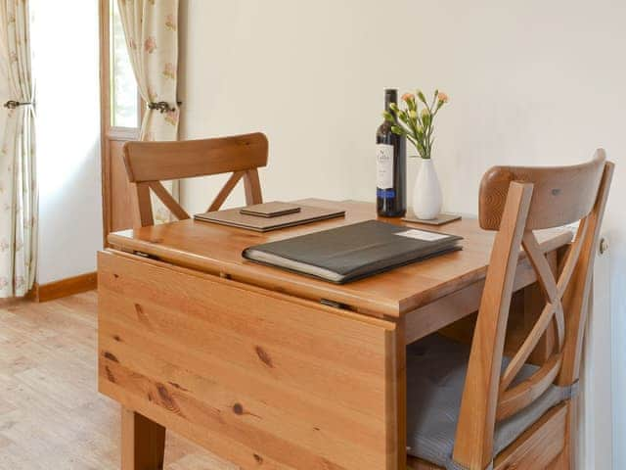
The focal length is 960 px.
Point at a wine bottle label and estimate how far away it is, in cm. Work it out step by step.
Position in the image: (384, 165)
Opposite edges: (383, 144), (384, 188)
Apparent span = √((384 − 383)² + (188 − 144)²) = 44 px
Physical span ≈ 10.3 cm
Depth = focal length × physical span ÷ apparent span = 960 × 10.3 ÷ 44 = 224.7 cm
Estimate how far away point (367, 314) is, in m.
1.681
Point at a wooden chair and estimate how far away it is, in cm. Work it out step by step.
Position in the image: (193, 165)
Opposite edges: (128, 180), (266, 157)
Apparent span = √((266 − 128)² + (180 − 157)²) = 140 px
Physical span ≈ 35.0 cm
Depth = focal length × physical span ÷ apparent span = 960 × 35.0 ÷ 140 = 240.0 cm
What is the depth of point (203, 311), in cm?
190.4
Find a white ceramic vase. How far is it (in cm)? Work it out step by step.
Position in the image: (426, 192)
Opposite edges: (426, 159), (426, 219)
Apparent span = 219 − 159 = 60 px
Physical span ≈ 14.0 cm
Depth = focal length × physical span ÷ apparent span = 960 × 14.0 ÷ 60 = 224.0 cm
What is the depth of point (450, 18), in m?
2.417
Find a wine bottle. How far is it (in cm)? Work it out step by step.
Position in the image: (390, 166)
Opposite edges: (388, 89), (391, 216)
Apparent span = √((391 − 388)² + (216 − 89)²) = 127 px
Physical span ≈ 29.8 cm
Depth = focal length × physical span ÷ apparent span = 960 × 29.8 ÷ 127 = 225.3 cm
